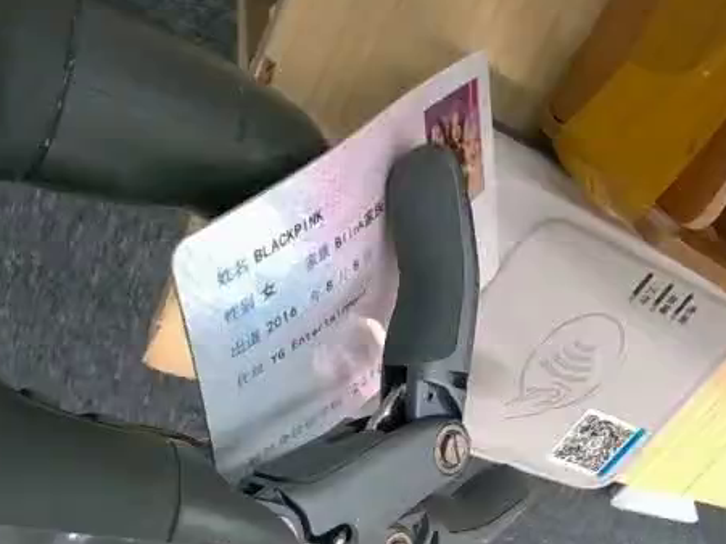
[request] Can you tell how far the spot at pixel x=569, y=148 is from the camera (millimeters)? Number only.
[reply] 156
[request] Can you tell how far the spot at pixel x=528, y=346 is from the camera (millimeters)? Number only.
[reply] 179
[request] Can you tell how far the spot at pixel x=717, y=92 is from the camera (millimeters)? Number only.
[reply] 124
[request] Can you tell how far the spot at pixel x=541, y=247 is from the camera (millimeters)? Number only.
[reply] 166
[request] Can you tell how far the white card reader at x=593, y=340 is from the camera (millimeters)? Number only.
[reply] 183
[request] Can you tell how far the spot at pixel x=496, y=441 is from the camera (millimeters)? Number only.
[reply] 194
